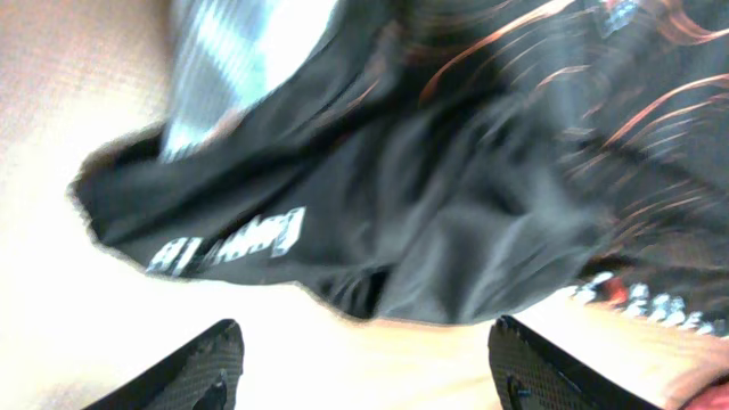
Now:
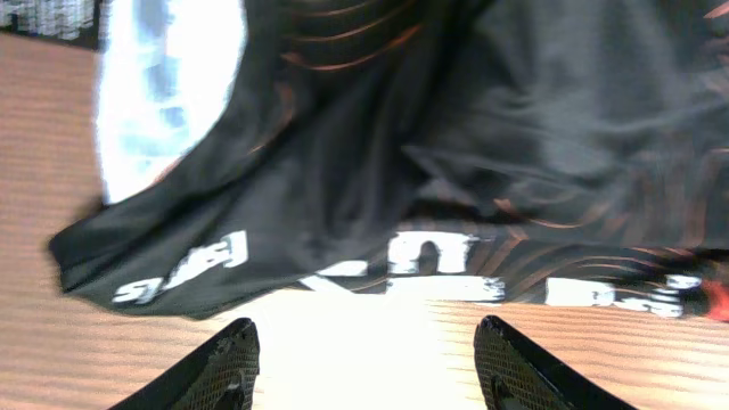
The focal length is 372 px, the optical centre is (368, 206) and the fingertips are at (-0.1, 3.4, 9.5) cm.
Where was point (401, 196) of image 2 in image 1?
[457, 204]
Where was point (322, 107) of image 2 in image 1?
[405, 101]
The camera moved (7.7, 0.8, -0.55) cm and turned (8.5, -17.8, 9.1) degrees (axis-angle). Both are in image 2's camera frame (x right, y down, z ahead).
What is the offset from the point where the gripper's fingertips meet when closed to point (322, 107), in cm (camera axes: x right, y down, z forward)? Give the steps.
Same point in image 1: (405, 101)
Lens distortion: small
Corrected for the turn = (405, 101) rotated by (-8.5, 17.8, -9.1) degrees = (512, 139)
Shift in x = 512 - 322 = 190 px
Pixels from centre = 512 - 368 = 144 px
Depth = (focal length × move right - pixels from centre × move ahead) / shift = (372 × 7.7 - 144 × (-0.55)) / 190 = (2864.4 - (-79.2)) / 190 = 2943.6 / 190 = 15.5 cm
Right of the camera = (x - centre x) × depth / focal length = (322 - 368) × 15.5 / 372 = -1.9 cm
Down from the camera = (y - centre y) × depth / focal length = (107 - 206) × 15.5 / 372 = -4.1 cm
From the fingertips = (right, down, depth) - fingertips = (-1.9, -4.1, 15.5) - (-0.1, 3.4, 9.5) = (-1.8, -7.5, 6.0) cm
Between the fingers? no
